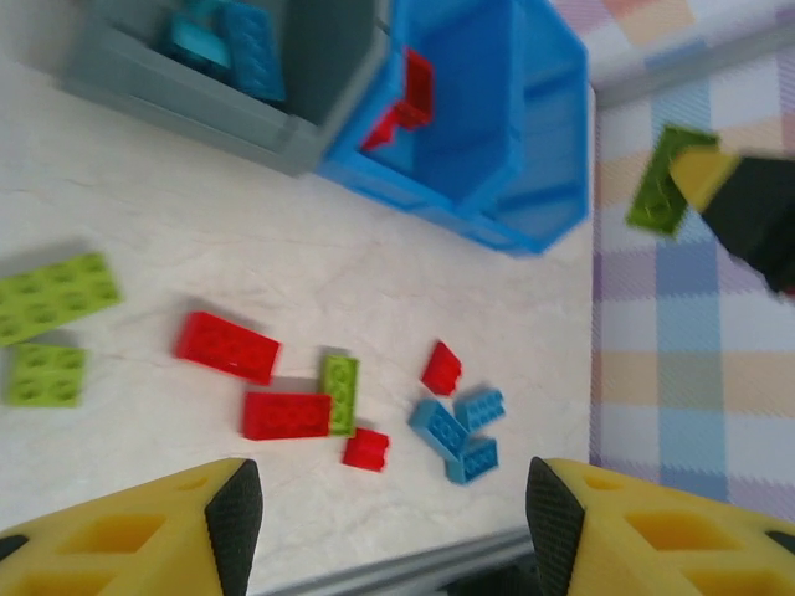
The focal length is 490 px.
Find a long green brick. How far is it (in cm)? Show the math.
Position in the image: (42, 298)
Endpoints: (44, 267), (62, 324)
Size in pixels = sqrt((62 - 44)**2 + (324 - 267)**2) = 60 px
True size ~ 3.1 cm
Depth = focal length * true size / size in pixels = 490 * 3.1 / 60 = 25.3 cm
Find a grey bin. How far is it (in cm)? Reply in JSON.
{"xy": [332, 42], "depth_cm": 33.1}
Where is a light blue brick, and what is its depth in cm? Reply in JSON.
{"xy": [478, 460], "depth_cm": 50.2}
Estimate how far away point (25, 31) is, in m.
0.27
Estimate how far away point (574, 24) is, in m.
0.74
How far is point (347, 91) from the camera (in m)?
0.31
